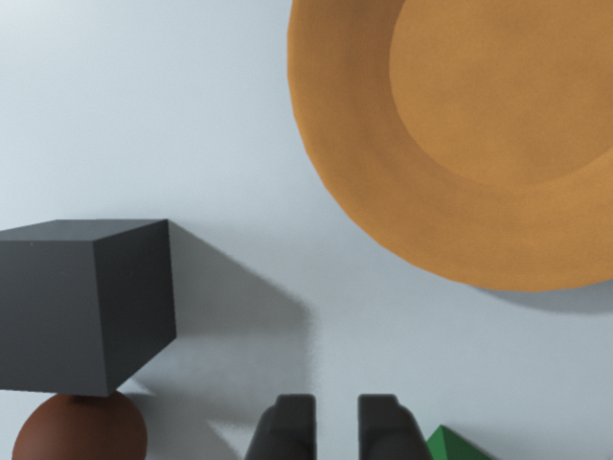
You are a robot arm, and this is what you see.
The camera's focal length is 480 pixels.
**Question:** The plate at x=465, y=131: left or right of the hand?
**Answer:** right

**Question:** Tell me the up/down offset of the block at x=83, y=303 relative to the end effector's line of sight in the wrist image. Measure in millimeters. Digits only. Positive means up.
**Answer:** 27

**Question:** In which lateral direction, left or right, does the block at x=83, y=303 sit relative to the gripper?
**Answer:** left

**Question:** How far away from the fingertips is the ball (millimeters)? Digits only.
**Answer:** 116

